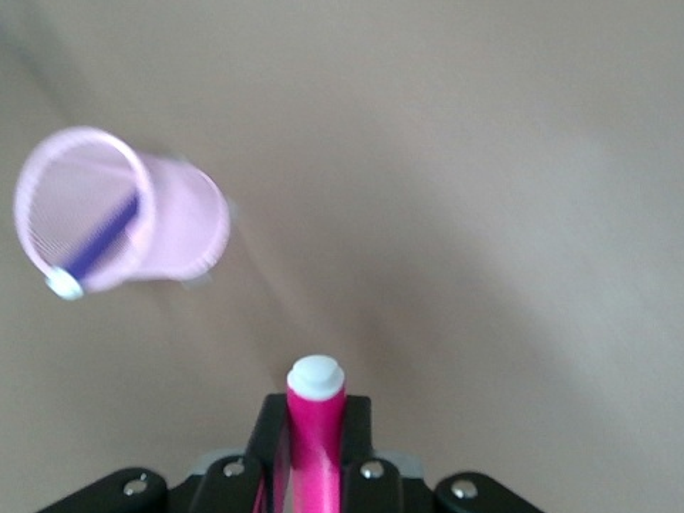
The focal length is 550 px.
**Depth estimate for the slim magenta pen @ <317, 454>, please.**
Approximately 14.6 centimeters

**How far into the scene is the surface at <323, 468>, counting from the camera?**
Approximately 14.7 centimeters

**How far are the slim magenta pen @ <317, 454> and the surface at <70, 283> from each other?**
Approximately 23.1 centimeters

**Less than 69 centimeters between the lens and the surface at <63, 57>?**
Yes

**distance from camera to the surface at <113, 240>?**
Approximately 34.8 centimeters

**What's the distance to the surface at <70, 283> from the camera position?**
Approximately 31.9 centimeters

